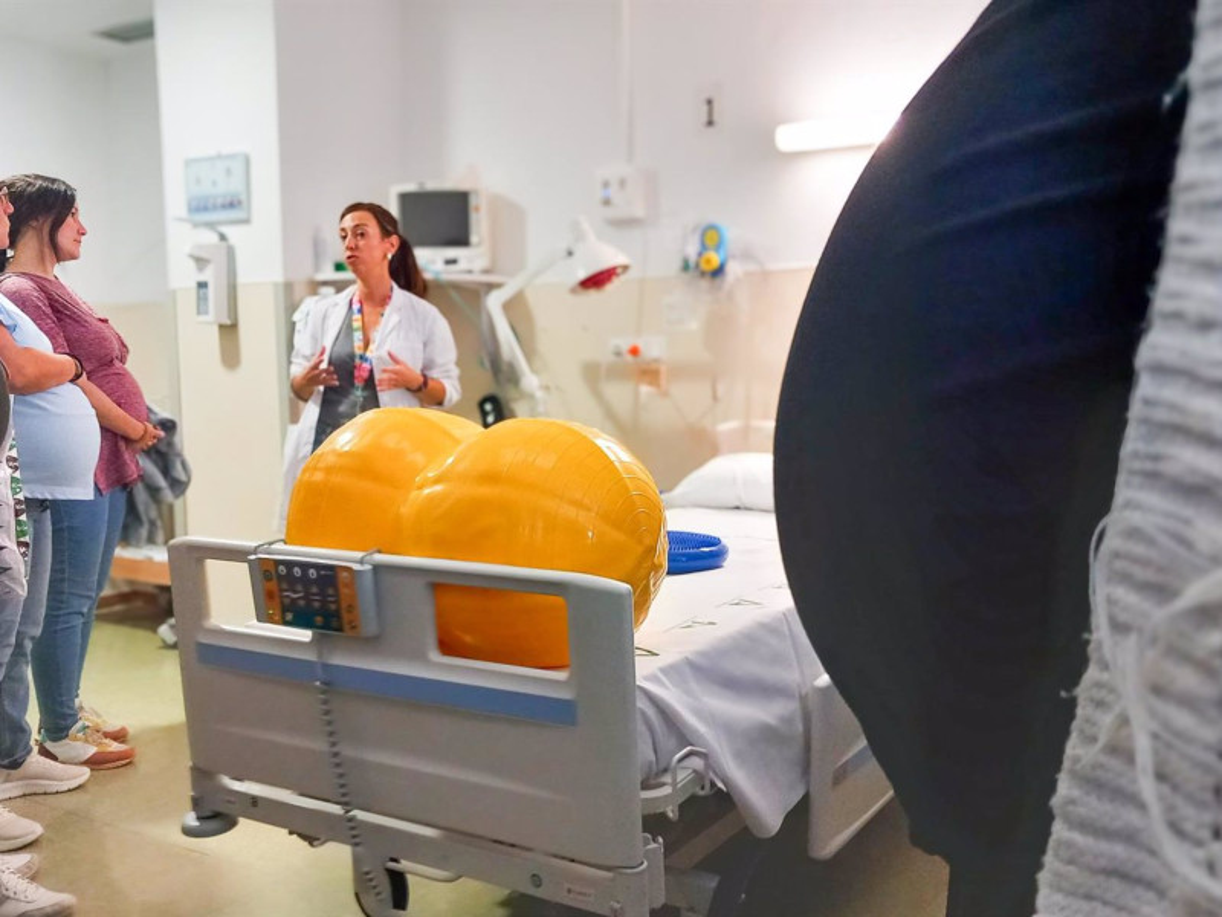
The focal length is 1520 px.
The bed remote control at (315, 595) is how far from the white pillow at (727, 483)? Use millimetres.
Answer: 1893 millimetres
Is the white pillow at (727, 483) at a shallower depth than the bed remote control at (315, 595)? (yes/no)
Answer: no
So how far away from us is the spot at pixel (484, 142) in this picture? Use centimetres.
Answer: 550 centimetres
